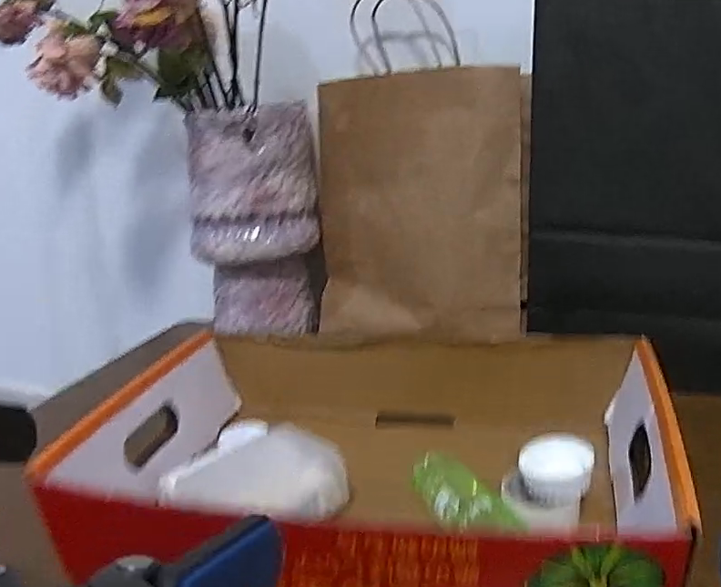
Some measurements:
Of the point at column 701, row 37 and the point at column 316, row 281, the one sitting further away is the point at column 316, row 281.
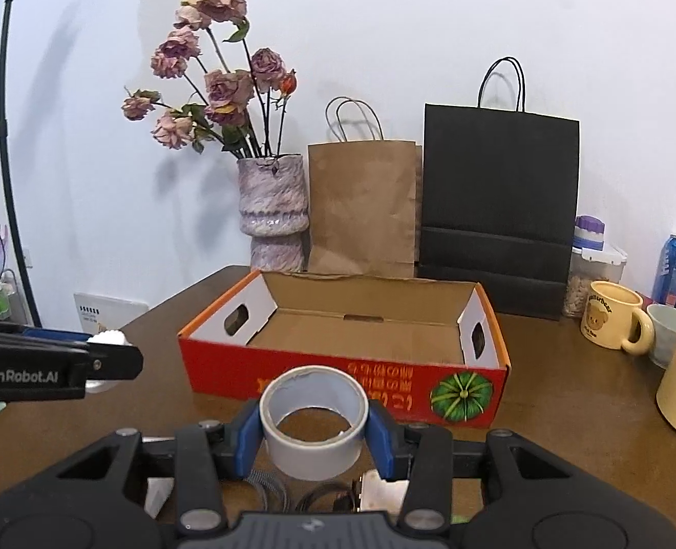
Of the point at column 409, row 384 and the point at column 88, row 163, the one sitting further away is the point at column 88, row 163.
